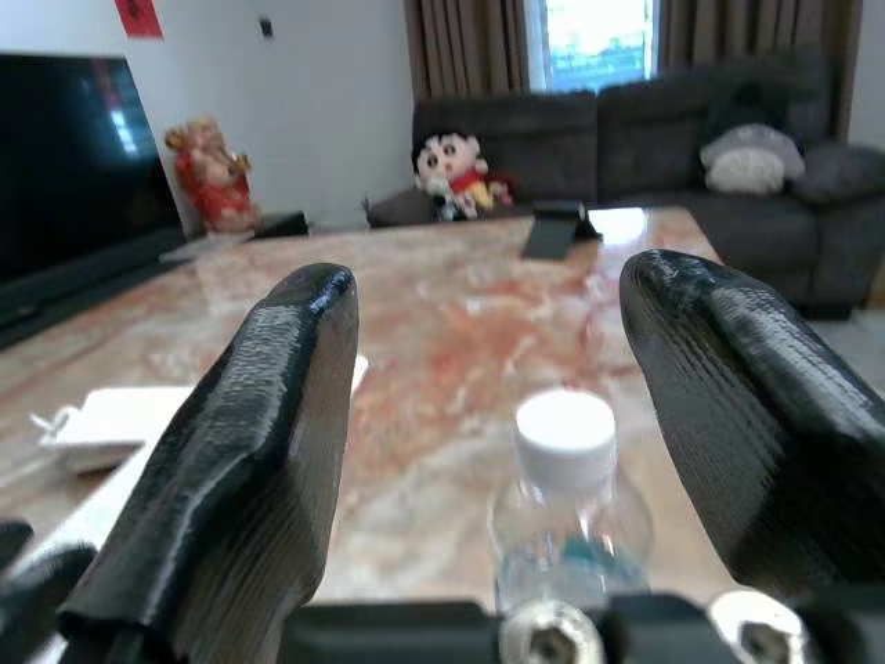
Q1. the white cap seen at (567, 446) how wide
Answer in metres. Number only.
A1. 0.029

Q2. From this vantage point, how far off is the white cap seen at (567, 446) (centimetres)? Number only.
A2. 16.1

